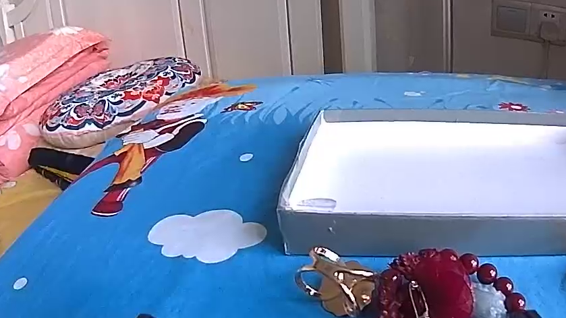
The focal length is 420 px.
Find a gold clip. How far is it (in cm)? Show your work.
Location: (337, 288)
Opposite edges: (323, 307), (348, 261)
Span in pixels = sqrt((348 - 323)^2 + (307 - 261)^2) = 52 px
Real span ≈ 2.7 cm
Depth = focal length * real span / span in pixels = 420 * 2.7 / 52 = 21.8 cm
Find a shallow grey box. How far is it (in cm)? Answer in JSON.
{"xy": [489, 223], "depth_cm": 22.2}
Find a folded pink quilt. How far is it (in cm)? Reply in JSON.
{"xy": [10, 108], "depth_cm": 76.3}
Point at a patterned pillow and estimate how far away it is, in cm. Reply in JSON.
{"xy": [118, 91], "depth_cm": 68.2}
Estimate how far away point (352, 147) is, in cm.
36.4
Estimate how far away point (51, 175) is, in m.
0.730
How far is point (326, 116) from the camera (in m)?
0.377
